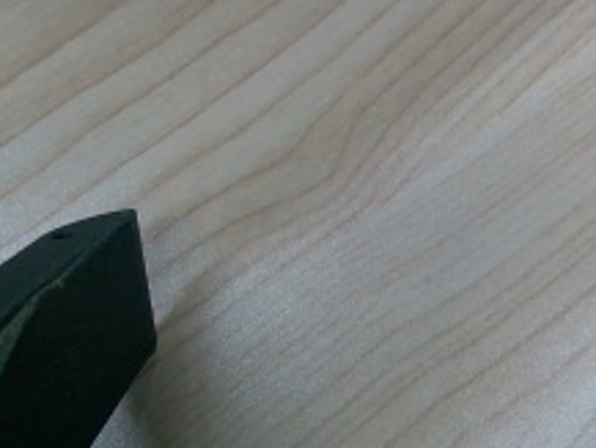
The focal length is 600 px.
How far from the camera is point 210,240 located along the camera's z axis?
109 mm

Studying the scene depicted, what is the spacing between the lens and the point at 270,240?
0.11 metres

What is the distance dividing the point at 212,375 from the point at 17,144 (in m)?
0.06

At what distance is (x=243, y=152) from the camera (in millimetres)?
116

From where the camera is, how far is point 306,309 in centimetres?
10.2

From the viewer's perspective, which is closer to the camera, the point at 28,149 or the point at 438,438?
the point at 438,438

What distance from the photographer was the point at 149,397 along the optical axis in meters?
0.10

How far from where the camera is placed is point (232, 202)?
112 mm

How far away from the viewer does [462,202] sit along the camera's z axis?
0.11 m

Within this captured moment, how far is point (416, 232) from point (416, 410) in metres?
0.03

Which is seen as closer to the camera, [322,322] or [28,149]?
[322,322]

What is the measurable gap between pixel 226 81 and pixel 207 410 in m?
0.06

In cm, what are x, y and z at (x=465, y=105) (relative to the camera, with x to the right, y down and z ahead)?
(3.3, -2.3, 11.5)

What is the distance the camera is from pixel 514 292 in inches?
3.88

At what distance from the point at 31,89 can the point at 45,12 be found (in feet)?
0.07

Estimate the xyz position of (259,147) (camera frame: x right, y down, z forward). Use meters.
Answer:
(-0.007, -0.015, 0.116)

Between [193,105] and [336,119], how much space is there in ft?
0.09

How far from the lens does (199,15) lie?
0.430 ft

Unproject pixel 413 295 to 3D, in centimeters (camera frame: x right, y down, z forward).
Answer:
(2.0, 1.2, 10.1)

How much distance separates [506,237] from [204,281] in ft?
0.18

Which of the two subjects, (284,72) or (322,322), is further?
(284,72)
